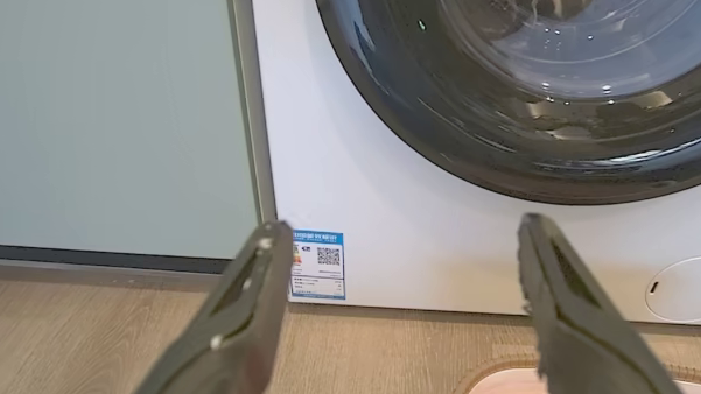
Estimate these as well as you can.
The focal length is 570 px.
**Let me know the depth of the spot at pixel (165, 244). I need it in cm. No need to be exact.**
Approx. 73 cm.

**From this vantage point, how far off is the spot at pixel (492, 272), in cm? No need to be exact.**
Approx. 67 cm.

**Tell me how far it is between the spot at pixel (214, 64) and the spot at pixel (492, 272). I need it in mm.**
Approx. 384 mm.

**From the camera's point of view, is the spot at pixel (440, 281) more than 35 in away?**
No.

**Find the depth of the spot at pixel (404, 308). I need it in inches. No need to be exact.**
Approx. 29 in.

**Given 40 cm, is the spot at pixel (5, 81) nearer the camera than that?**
No.

